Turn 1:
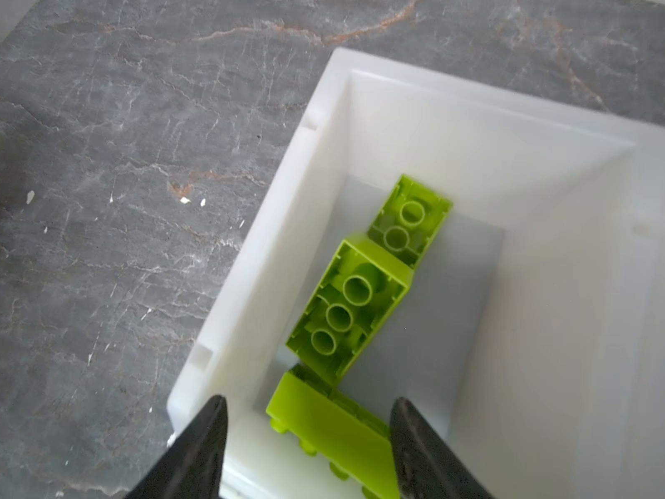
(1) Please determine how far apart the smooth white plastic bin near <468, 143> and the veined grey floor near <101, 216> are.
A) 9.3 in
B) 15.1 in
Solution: A
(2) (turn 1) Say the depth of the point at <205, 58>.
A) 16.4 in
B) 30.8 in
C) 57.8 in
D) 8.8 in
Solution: D
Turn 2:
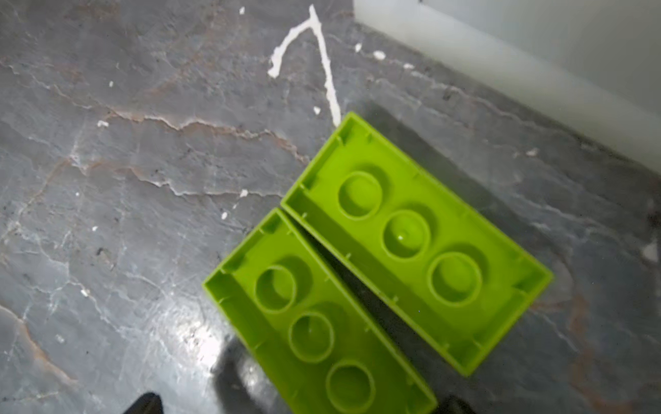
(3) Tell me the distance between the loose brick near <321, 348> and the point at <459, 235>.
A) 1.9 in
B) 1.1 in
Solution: A
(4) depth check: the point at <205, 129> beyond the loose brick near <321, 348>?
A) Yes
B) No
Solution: A
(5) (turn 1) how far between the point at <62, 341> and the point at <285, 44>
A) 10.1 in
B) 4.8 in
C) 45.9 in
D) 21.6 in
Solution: A
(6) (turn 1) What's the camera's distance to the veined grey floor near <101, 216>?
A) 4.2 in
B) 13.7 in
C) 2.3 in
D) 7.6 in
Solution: D
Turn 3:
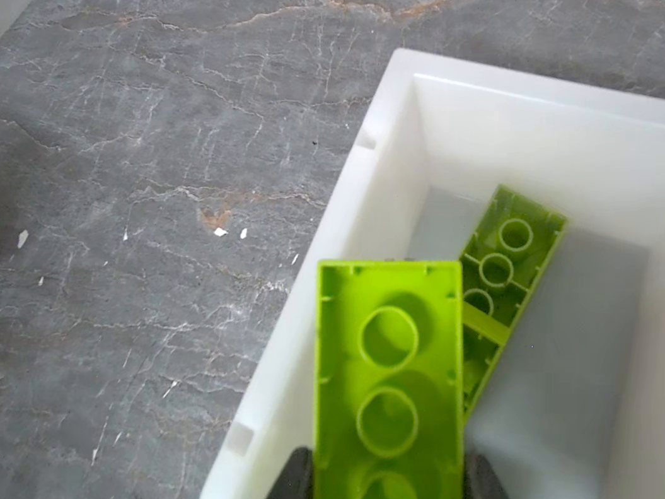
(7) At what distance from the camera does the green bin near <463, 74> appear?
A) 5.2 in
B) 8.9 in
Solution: A
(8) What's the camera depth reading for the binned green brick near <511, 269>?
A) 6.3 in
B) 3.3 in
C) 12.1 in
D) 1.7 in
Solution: A
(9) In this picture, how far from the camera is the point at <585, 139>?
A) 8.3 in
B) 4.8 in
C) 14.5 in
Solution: B
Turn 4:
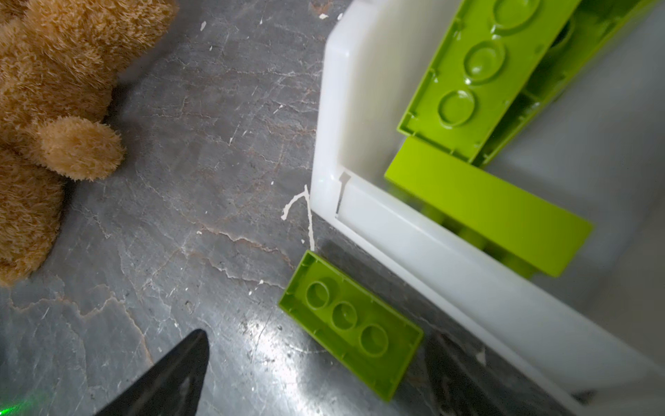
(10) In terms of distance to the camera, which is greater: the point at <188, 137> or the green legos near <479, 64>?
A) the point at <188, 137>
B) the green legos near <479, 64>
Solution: A
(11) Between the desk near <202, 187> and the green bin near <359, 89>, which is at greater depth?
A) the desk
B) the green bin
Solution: A
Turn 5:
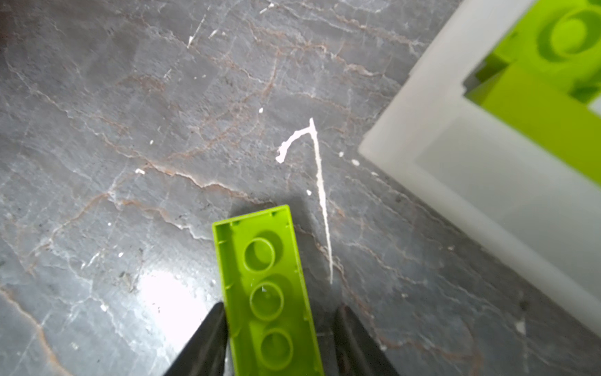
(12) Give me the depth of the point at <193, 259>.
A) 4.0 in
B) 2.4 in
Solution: A
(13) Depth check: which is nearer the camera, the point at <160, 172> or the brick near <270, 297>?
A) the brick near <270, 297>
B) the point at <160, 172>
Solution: A
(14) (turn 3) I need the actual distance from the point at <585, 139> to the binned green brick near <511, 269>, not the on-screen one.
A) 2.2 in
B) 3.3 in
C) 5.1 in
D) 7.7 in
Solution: A
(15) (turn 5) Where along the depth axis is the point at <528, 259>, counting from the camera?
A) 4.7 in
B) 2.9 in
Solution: B
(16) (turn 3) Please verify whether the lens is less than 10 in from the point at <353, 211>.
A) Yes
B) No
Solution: A
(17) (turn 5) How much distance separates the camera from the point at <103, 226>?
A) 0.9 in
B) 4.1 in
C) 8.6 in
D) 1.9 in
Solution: B
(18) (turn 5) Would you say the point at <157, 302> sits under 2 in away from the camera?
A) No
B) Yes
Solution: A
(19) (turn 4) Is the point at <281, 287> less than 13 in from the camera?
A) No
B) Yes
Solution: B
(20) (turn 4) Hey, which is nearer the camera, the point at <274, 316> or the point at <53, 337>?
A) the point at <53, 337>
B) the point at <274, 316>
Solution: B
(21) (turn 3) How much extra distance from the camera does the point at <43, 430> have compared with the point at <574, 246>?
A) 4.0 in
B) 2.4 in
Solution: B
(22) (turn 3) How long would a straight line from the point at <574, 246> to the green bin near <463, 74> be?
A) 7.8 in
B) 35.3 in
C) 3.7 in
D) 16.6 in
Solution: C
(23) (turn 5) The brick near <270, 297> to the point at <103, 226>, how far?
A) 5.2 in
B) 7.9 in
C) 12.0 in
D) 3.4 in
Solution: D
